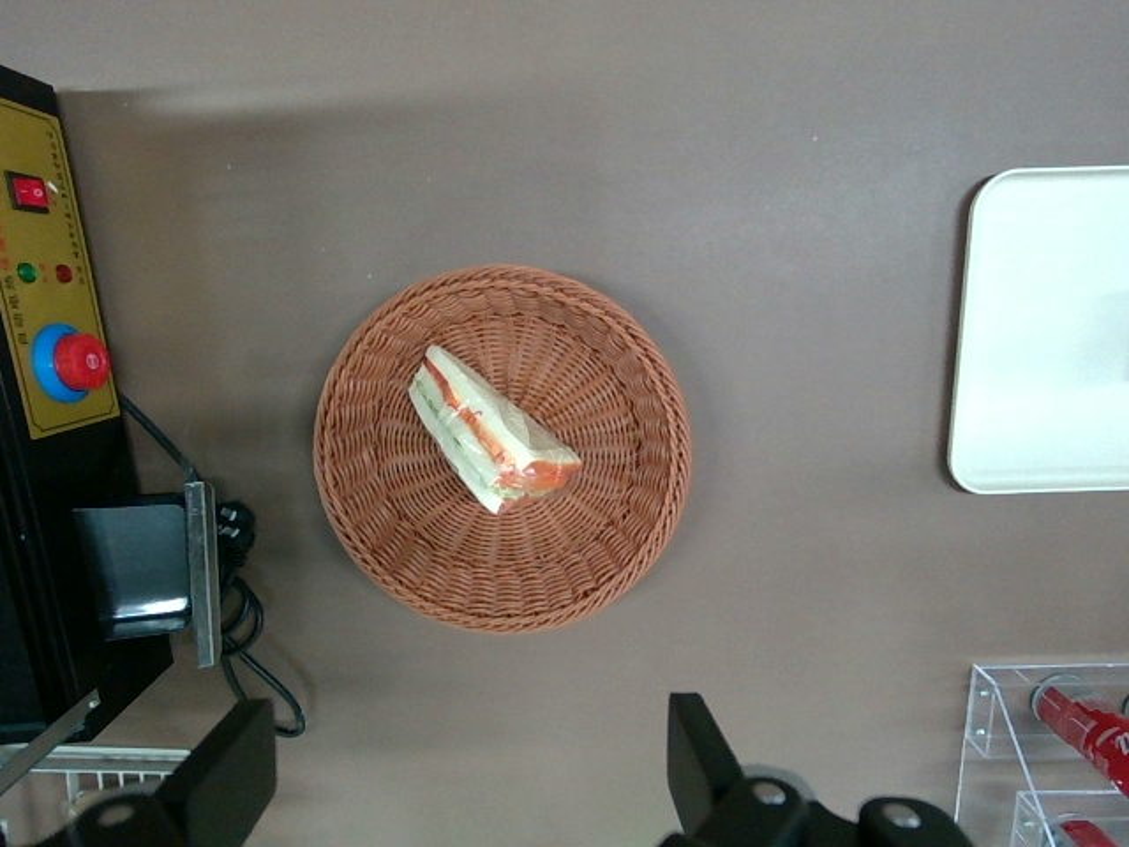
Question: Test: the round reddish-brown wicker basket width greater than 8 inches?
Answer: Yes

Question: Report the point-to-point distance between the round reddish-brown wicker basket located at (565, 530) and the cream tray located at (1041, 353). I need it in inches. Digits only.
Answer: 16.7

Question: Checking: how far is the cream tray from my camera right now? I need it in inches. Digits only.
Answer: 22.2

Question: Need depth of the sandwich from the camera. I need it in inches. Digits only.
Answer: 18.7

